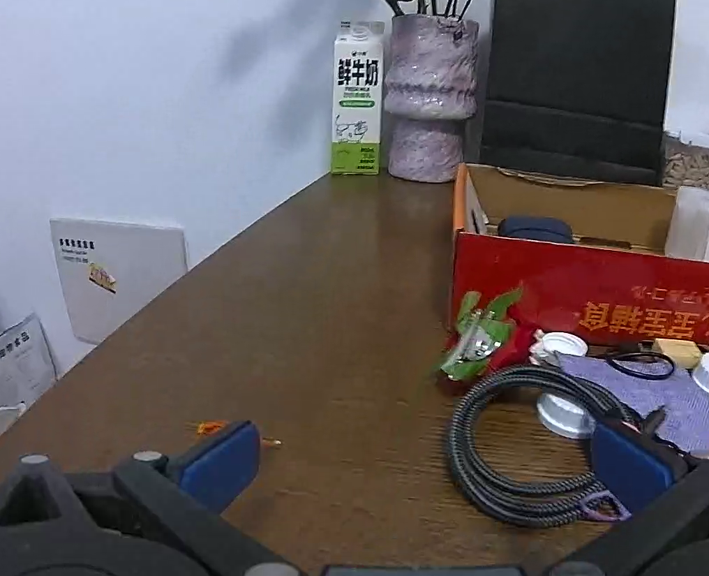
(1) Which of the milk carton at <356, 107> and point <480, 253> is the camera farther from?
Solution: the milk carton at <356, 107>
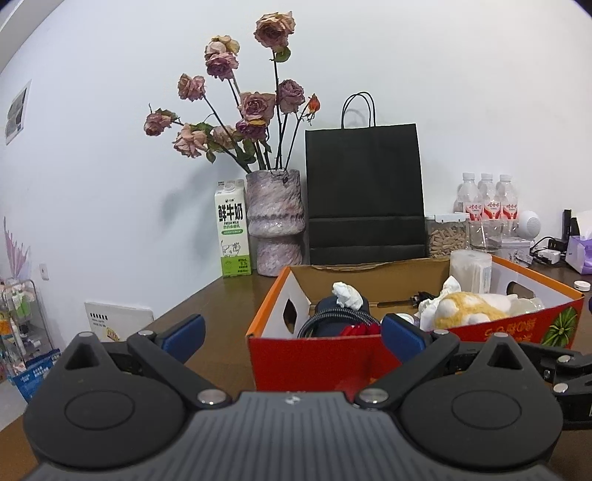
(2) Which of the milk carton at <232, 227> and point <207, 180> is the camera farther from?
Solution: point <207, 180>
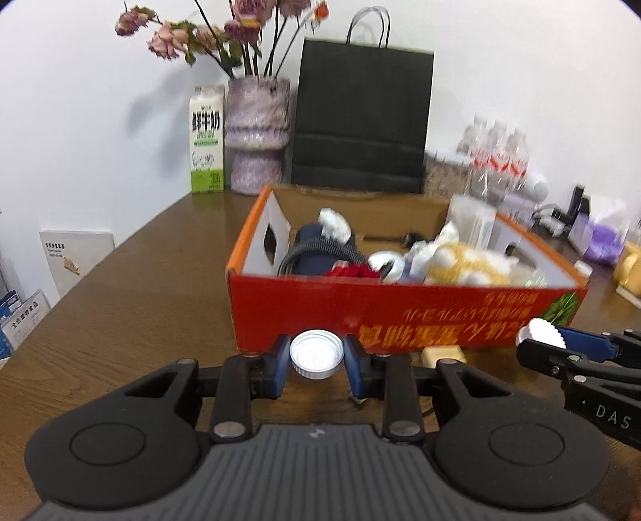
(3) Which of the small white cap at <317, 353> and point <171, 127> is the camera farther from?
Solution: point <171, 127>
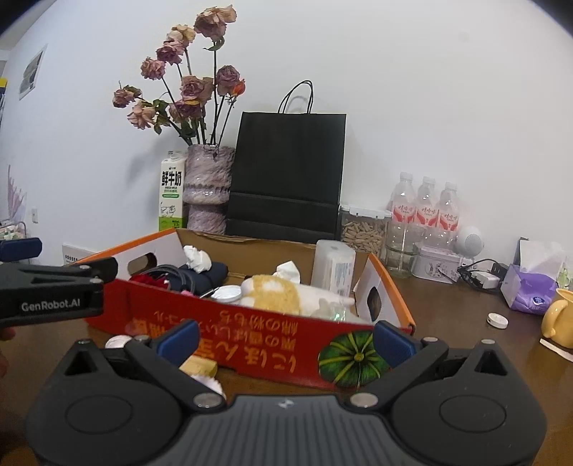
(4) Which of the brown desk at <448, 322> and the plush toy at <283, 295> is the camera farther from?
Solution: the brown desk
